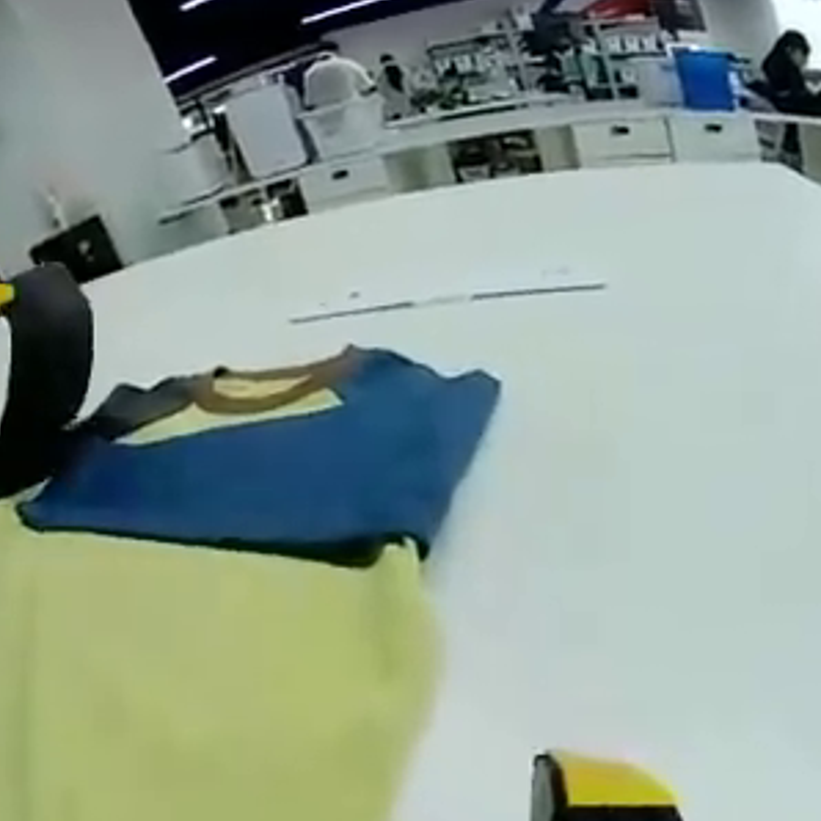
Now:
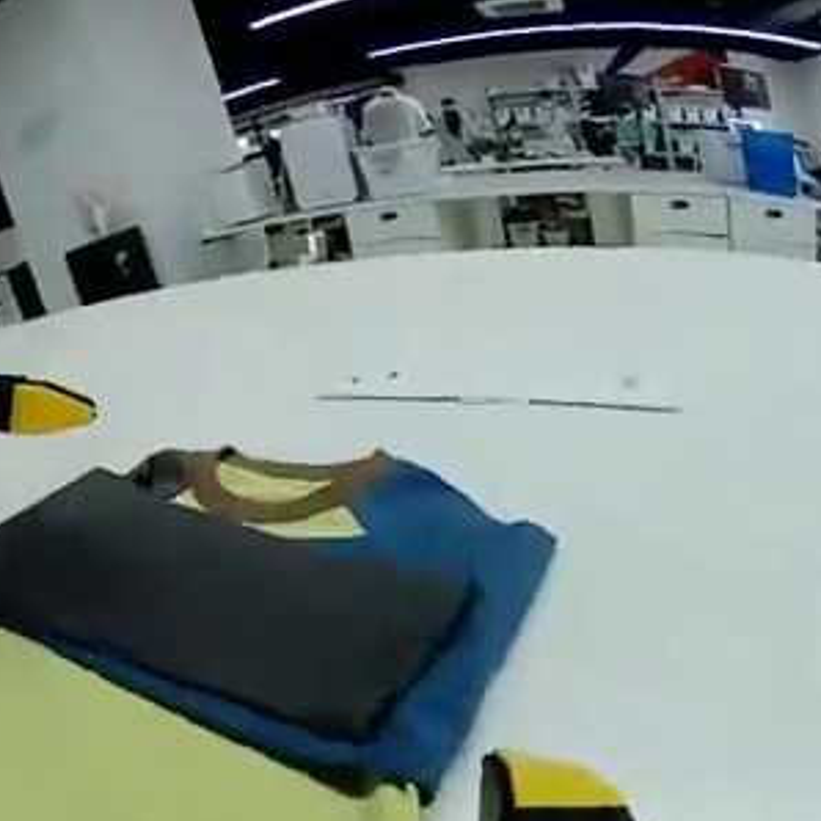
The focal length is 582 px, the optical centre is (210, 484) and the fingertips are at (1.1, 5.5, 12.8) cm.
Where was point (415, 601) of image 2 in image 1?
[390, 436]
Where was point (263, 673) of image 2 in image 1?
[268, 507]
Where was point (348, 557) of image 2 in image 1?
[331, 419]
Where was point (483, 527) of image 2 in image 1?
[440, 384]
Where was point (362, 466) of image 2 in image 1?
[337, 360]
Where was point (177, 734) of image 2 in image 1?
[203, 565]
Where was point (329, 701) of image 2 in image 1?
[326, 517]
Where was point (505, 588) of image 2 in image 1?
[462, 420]
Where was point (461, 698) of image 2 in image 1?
[436, 488]
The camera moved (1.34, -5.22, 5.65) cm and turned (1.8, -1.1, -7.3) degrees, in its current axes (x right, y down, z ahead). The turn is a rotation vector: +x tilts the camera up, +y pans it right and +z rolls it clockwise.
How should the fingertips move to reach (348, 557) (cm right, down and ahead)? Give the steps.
Match in image 1: (331, 419)
Lens distortion: small
Without the rotation = (331, 419) rotated by (-1.8, 1.1, 7.3) degrees = (348, 454)
Parallax in y = 454 − 557 = -103 px
Pixels from centre = 454 − 484 = -30 px
Depth = (focal length × move down − pixels from centre × move ahead) ÷ parallax = (582 × (-5.22) − (-30) × 5.65) ÷ (-103) = (-3038.04 − (-169.5)) ÷ (-103) = -2868.54 ÷ (-103) = 27.8 cm
Right of the camera ≈ 6.8 cm
Down from the camera ≈ 3.6 cm
Offset = (right, down, depth) − fingertips = (6.8, 3.6, 27.8) − (1.1, 5.5, 12.8) = (5.7, -1.9, 15.0) cm
Between the fingers? no
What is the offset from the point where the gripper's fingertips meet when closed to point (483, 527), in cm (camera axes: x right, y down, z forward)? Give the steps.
Match in image 1: (440, 384)
Lens distortion: too large to triangulate
Depth by eye ≈ 26.1 cm
Right of the camera ≈ 13.3 cm
Down from the camera ≈ 2.1 cm
Offset = (right, down, depth) − fingertips = (13.3, 2.1, 26.1) − (1.1, 5.5, 12.8) = (12.2, -3.4, 13.3) cm
Between the fingers? no
